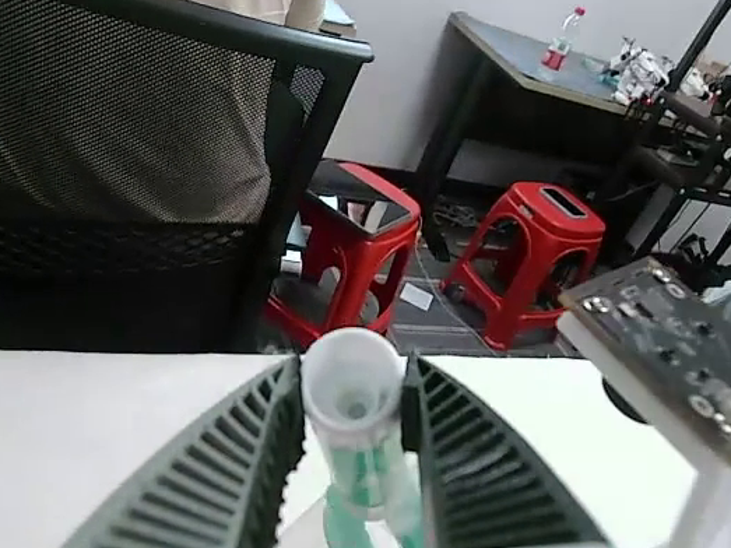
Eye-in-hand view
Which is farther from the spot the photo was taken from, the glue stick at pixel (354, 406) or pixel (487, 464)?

The glue stick at pixel (354, 406) is further.

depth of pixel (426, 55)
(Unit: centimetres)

Around 223.4 centimetres.

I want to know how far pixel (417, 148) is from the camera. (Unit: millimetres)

Around 2474 millimetres.

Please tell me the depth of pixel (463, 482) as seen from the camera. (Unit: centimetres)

That's 9.5 centimetres.

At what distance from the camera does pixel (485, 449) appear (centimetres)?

The depth is 10.1 centimetres.

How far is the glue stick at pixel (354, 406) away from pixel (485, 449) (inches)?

Around 1.4 inches, point to point.

